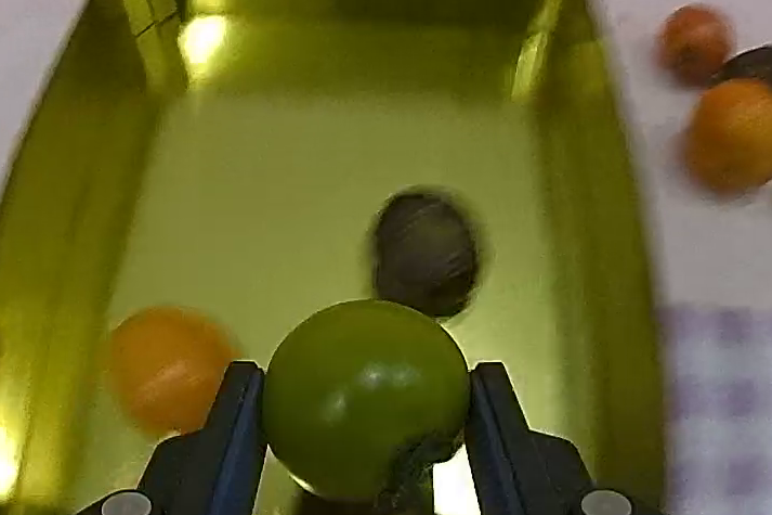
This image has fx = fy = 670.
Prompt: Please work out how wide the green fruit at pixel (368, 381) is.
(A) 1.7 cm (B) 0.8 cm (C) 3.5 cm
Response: C

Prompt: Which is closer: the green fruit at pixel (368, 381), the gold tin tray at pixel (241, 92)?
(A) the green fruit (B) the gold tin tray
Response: A

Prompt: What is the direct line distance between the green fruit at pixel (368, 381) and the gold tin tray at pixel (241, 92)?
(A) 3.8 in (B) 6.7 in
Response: B

